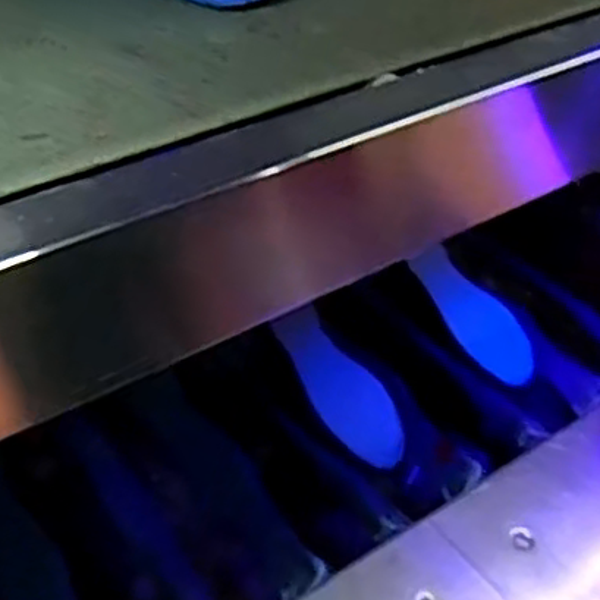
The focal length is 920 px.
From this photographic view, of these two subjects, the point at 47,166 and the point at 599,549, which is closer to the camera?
the point at 47,166

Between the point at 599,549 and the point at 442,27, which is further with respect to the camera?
the point at 599,549

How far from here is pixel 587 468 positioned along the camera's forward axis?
0.842 metres

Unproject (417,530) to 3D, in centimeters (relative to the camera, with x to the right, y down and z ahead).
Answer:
(9.3, 18.4, 76.5)

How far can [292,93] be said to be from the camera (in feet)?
1.644

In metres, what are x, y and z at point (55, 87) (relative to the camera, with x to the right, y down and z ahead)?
(-0.135, -0.117, 0.488)

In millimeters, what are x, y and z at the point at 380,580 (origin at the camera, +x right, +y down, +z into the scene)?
(60, 213, 727)

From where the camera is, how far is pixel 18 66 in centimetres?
50.8

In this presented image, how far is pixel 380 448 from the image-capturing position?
2.856 ft

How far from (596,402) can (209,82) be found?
0.597 metres

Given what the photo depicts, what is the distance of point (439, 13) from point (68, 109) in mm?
275

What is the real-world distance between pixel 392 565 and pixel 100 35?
45.8 centimetres

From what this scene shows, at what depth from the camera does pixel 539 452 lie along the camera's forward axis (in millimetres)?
851

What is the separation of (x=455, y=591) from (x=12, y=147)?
1.606 feet

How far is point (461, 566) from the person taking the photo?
0.747m

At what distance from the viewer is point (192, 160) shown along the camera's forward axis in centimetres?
43.6

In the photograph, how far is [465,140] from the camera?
0.827 m

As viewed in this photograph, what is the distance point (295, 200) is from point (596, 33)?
31.0cm

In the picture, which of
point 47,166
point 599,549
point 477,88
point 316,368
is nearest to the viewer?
point 47,166

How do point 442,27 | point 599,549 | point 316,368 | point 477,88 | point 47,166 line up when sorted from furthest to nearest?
point 316,368
point 599,549
point 442,27
point 477,88
point 47,166

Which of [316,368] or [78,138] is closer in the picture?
[78,138]

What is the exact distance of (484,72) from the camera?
526 millimetres

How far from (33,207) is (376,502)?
496 millimetres
